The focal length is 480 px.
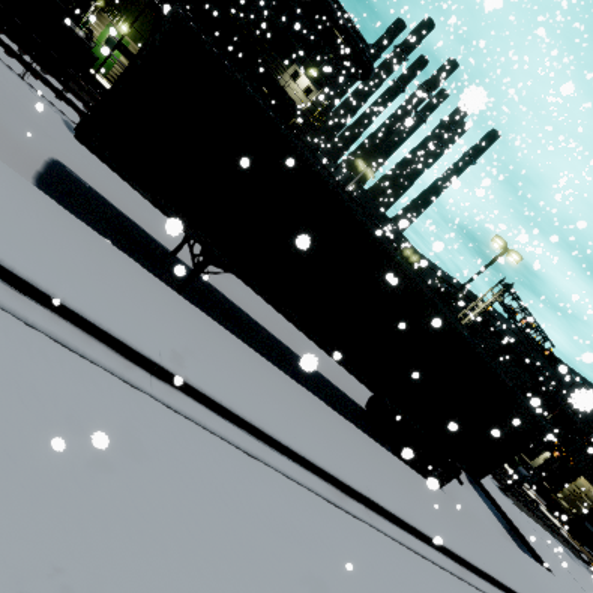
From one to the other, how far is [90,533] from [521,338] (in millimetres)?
58987

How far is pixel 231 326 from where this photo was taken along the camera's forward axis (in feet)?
38.7

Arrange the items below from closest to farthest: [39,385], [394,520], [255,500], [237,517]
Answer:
1. [39,385]
2. [237,517]
3. [255,500]
4. [394,520]

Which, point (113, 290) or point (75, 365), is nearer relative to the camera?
point (75, 365)

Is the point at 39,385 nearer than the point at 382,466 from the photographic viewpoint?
Yes

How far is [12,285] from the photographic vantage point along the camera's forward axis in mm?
4990

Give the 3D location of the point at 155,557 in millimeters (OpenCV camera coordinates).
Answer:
(-1211, 2253, 3840)

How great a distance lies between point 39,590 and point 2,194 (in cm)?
518

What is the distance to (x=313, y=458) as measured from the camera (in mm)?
7795

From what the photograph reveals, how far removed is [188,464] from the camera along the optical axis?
531 cm

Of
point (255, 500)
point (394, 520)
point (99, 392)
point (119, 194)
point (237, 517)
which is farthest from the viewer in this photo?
point (119, 194)

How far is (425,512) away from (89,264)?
358 inches

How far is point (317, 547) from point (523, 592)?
929cm

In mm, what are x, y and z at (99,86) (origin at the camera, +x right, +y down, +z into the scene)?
(-8994, -9462, 21600)

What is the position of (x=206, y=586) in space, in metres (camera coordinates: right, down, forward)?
(-0.81, 2.62, 4.06)

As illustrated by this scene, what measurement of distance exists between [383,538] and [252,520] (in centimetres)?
396

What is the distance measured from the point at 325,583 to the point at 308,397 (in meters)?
4.96

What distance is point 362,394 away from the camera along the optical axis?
18.8 metres

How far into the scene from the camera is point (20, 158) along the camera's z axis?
29.5ft

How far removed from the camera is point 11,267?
4.90 meters

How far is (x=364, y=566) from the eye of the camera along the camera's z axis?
23.0ft

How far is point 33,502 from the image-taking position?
328cm
